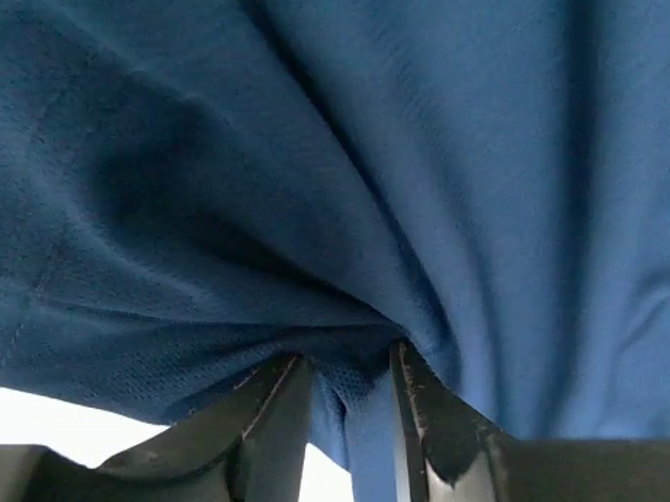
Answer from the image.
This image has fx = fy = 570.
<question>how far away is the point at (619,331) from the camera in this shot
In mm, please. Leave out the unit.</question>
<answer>156</answer>
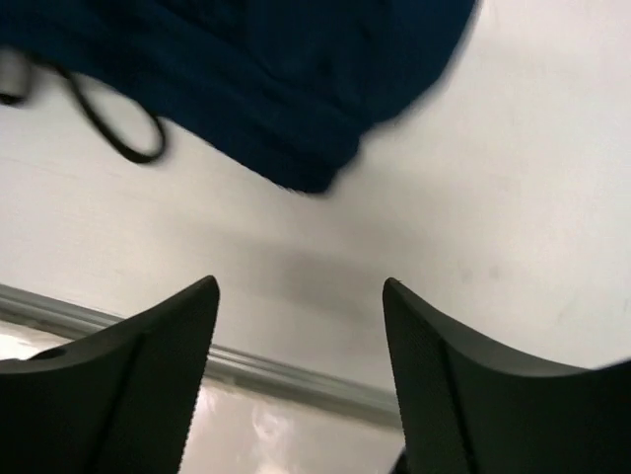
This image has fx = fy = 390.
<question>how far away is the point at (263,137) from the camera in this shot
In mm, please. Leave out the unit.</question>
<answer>183</answer>
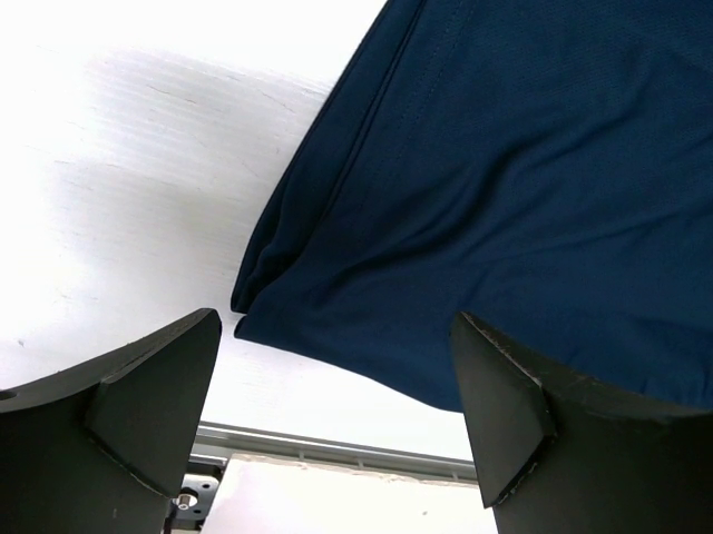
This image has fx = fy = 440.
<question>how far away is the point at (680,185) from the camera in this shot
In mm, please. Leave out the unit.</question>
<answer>231</answer>
